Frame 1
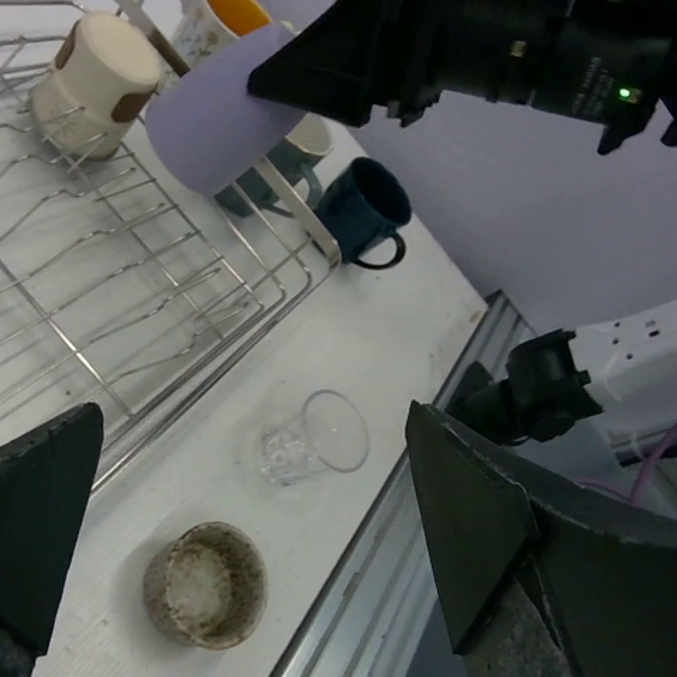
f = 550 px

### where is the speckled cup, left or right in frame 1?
left

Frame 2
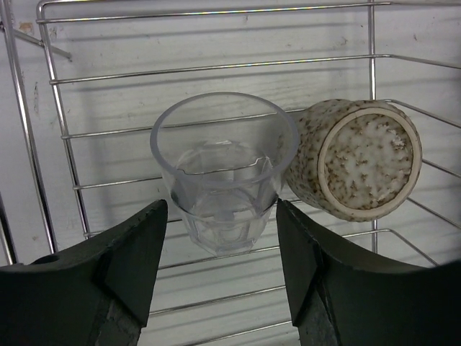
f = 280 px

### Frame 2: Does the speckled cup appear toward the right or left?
right

